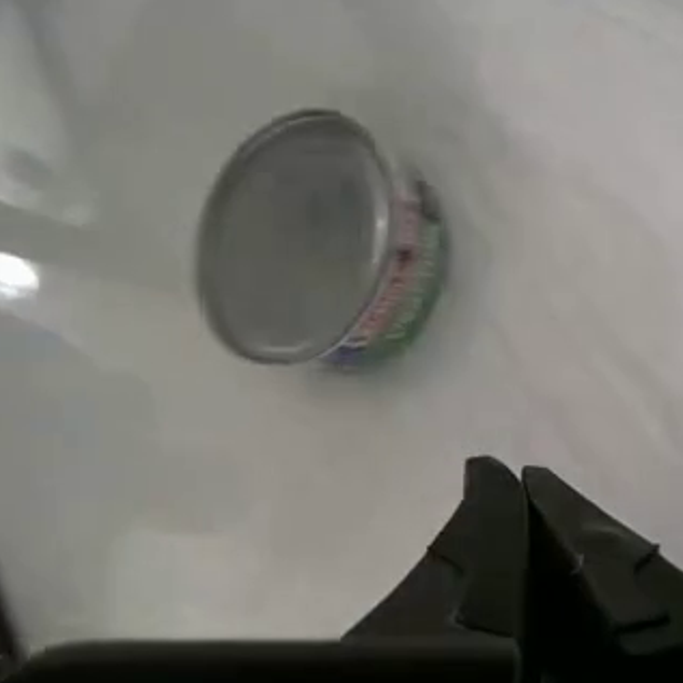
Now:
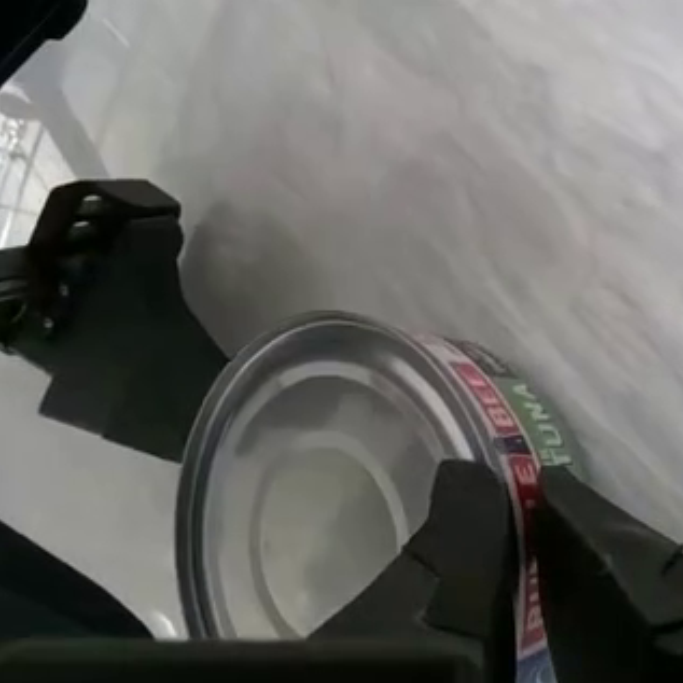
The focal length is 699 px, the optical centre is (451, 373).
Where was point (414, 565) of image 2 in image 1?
on the gripper
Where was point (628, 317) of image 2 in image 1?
[487, 189]
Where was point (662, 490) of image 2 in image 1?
[493, 269]
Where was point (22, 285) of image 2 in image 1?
moved
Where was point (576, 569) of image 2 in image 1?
on the gripper
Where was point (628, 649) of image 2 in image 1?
on the gripper
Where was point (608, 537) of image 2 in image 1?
on the gripper
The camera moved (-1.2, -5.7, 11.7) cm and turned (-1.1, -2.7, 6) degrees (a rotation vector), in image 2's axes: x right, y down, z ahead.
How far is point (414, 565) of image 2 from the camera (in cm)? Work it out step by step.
In image 1: it moves with the camera, so can't triangulate
Depth by eye ≈ 7.2 cm
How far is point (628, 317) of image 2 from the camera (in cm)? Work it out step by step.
In image 1: (487, 189)
Lens distortion: small
With the camera's turn undone = (487, 189) rotated by (1.1, 2.7, -6) degrees = (500, 170)
Shift in y = 170 - 317 = -147 px
Pixels from centre = 170 - 373 = -203 px
Depth = (focal length * move down - pixels from centre * move ahead) / shift = (699 * (-5.7) - (-203) * 11.7) / (-147) = (-3984.3 - (-2375.1)) / (-147) = -1609.2 / (-147) = 10.9 cm
